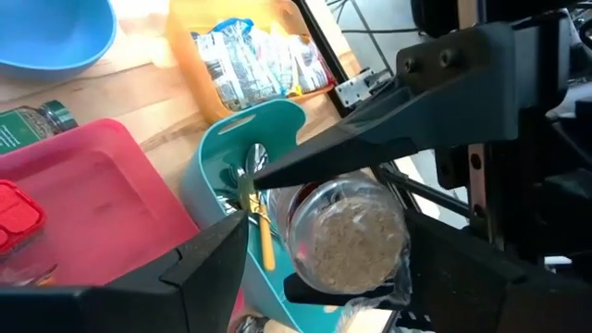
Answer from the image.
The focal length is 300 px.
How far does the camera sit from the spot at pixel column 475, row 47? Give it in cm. About 7.3 centimeters
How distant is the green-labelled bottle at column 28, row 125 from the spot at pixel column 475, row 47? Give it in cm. About 36.1 centimeters
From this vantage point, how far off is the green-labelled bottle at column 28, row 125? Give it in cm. About 27.8 centimeters
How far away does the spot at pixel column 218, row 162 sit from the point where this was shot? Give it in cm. About 43.8 centimeters
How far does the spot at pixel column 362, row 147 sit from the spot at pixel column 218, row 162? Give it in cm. About 37.5 centimeters
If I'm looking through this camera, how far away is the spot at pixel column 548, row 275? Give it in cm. About 6.1 centimeters
